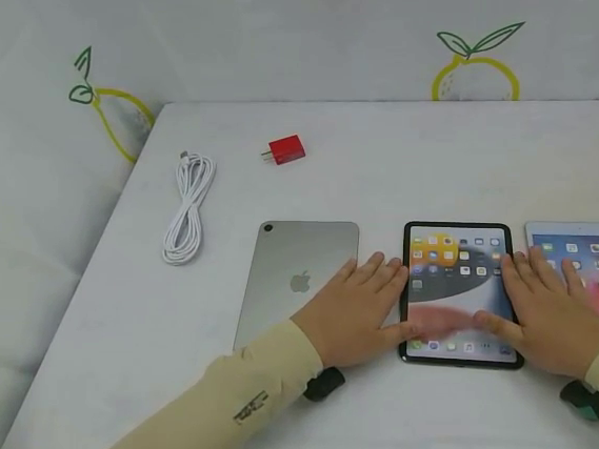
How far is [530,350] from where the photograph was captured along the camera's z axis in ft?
1.578

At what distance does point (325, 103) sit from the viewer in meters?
0.763

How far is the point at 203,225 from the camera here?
0.694 metres

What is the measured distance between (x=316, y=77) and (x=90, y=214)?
0.387m

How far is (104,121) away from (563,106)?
2.262 feet

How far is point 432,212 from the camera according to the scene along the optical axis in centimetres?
63.6

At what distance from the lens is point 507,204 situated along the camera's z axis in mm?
614

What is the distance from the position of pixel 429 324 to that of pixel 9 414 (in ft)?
1.548

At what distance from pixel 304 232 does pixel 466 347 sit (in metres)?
0.251

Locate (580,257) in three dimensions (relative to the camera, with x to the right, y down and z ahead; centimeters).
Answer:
(33.6, 4.5, 56.5)

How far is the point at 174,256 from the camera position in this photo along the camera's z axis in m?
0.670

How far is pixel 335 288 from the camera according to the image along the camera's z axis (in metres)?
0.549

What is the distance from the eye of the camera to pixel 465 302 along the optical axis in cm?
56.7

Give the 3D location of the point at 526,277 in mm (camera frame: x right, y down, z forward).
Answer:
(253, 66, 535)

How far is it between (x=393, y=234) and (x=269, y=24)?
1.183ft

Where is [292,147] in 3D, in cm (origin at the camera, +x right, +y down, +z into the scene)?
(-1.0, -12.7, 72.7)

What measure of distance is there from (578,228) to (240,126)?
0.513m

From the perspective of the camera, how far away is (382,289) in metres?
0.549
